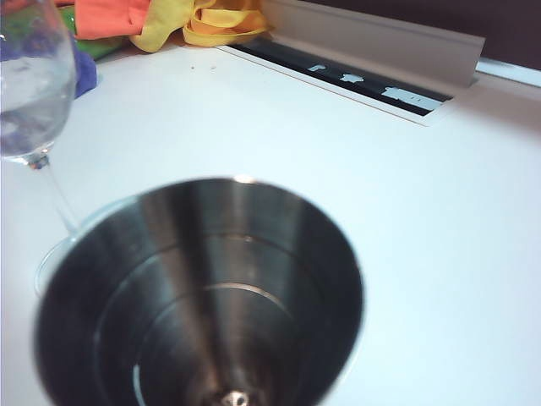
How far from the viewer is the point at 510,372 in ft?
0.631

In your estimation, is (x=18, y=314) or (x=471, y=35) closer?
(x=18, y=314)

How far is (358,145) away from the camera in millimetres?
363

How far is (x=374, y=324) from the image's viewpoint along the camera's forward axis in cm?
21.8

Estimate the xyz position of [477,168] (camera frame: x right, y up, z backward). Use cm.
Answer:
(16.8, 2.8, -32.3)

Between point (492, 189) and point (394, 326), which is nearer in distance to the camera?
point (394, 326)

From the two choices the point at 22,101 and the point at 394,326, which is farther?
the point at 394,326

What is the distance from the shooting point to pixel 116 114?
1.463 ft

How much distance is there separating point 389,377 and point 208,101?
0.363 meters

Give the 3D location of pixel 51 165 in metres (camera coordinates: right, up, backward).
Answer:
(-0.215, 0.035, -0.371)

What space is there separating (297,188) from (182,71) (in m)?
0.313

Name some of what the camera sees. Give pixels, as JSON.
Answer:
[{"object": "cable tray", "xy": [363, 81]}]

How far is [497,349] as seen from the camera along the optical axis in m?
0.202

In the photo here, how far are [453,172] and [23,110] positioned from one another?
0.301 m

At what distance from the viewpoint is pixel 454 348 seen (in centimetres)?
20.4

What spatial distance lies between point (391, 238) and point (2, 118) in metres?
0.232

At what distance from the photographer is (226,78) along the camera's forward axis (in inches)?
19.93

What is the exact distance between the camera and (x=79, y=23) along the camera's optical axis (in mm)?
542
